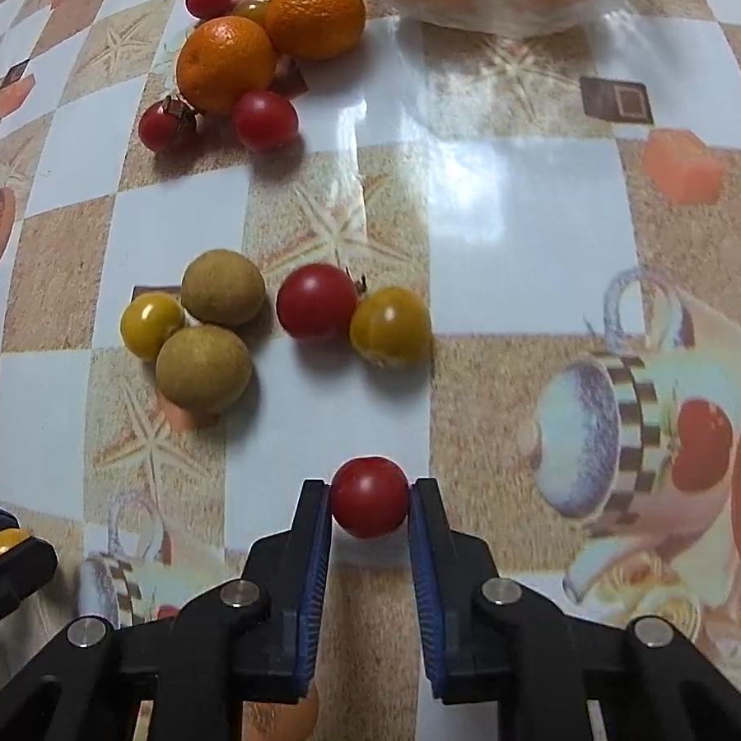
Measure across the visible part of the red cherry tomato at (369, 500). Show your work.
Actual size ~ 2.0 cm
Opposite edges: (369, 457), (369, 538)
Size in the image = 538 - 457 = 81 px
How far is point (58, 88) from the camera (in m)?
0.209
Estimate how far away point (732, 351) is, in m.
0.119
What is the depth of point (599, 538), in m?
0.122
